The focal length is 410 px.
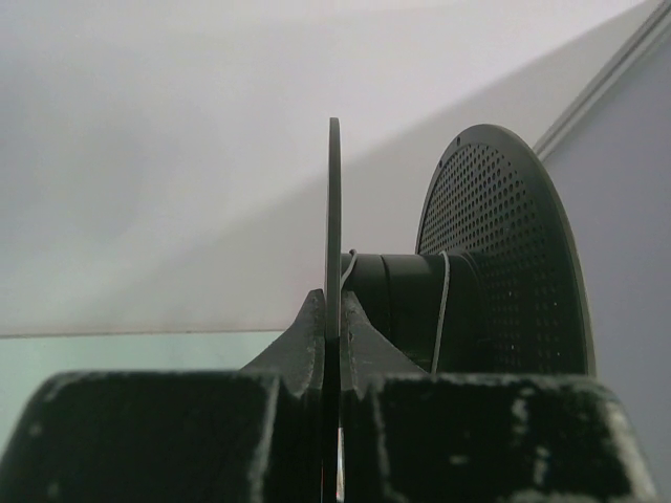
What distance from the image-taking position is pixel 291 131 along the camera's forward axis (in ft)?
1.836

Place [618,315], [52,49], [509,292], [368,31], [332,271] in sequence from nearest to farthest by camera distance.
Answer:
[332,271] → [509,292] → [52,49] → [368,31] → [618,315]

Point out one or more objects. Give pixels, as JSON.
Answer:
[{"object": "thin whitish wire", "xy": [442, 308]}]

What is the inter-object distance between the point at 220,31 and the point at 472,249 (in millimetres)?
392

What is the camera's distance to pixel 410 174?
725mm

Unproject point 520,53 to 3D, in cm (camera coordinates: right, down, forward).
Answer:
(27.8, -30.8, 62.2)

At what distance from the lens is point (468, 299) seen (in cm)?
17.0

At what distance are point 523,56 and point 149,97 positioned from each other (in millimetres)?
543

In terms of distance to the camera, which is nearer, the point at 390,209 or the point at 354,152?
the point at 354,152

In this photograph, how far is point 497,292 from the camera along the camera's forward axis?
0.154m

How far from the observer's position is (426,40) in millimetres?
538

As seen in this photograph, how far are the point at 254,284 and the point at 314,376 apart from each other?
0.704 metres

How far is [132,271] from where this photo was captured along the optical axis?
0.617m

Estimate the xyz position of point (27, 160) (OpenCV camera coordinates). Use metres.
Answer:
(-0.341, -0.103, 0.443)

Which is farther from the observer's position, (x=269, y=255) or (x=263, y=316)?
(x=263, y=316)

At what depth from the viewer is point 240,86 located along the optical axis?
48.2 cm

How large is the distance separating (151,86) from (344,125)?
0.839 ft

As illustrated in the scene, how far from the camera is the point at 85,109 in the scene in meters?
0.431
